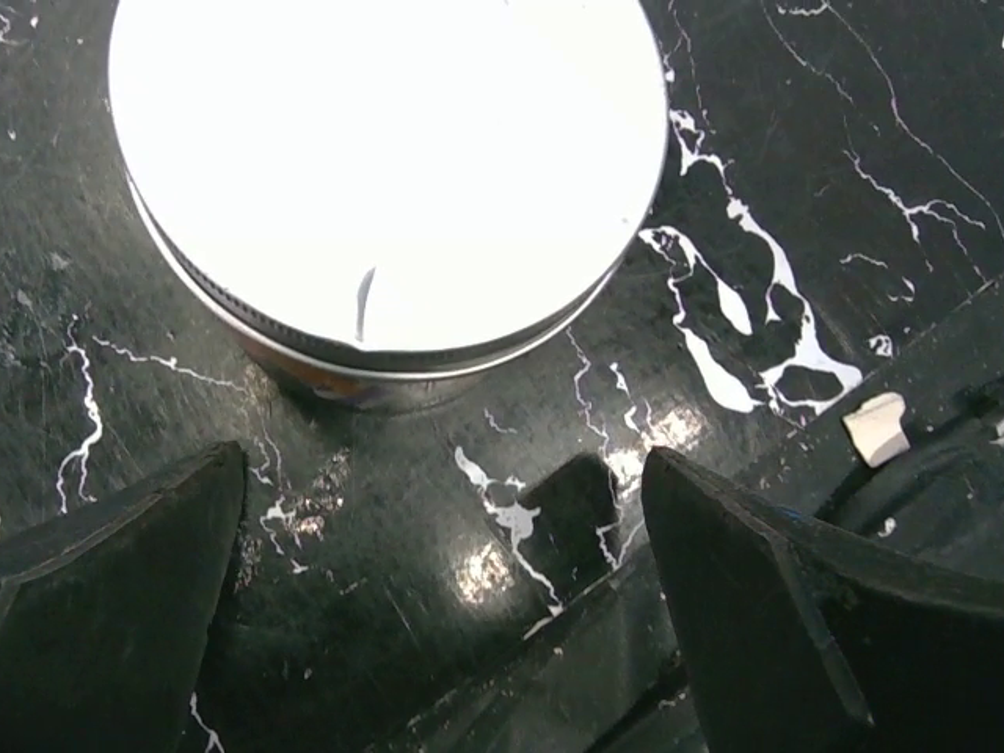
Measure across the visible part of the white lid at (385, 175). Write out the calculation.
Actual span ≈ 7.4 cm
Opposite edges: (132, 175), (658, 175)
Span in the image = 658 - 132 = 526 px
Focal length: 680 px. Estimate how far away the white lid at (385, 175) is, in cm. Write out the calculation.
Distance from the camera = focal length * actual span / span in the image = 680 * 7.4 / 526 = 9.6 cm
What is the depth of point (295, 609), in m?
0.149
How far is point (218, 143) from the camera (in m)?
0.092
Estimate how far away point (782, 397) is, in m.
0.173
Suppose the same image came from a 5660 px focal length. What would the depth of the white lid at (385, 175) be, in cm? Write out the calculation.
Distance from the camera = focal length * actual span / span in the image = 5660 * 7.4 / 526 = 79.6 cm
